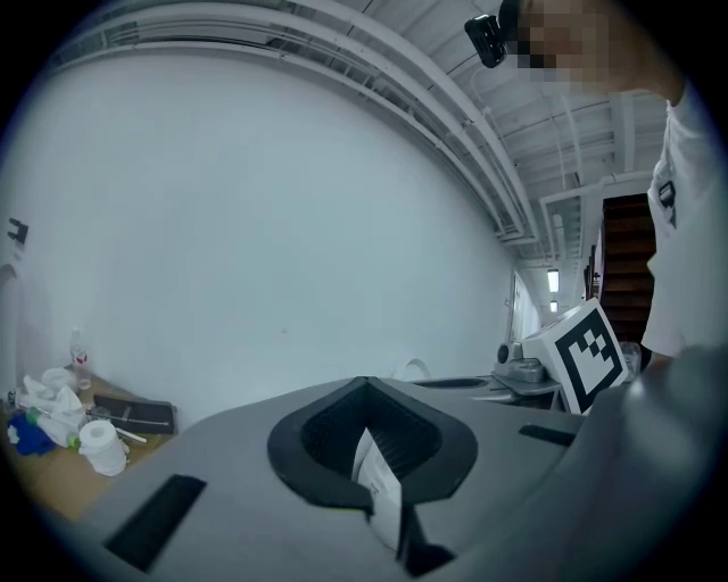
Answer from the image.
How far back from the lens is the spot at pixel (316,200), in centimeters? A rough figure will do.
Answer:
Depth: 69 cm.
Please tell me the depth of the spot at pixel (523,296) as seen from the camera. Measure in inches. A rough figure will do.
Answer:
Somewhere near 108 in.
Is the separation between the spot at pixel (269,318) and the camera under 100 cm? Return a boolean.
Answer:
True
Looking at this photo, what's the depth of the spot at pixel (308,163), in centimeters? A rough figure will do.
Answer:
66 cm, roughly.
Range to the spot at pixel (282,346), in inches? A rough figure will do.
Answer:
I'd estimate 24 in.
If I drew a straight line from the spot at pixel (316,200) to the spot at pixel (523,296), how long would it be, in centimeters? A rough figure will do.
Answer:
Approximately 399 cm.
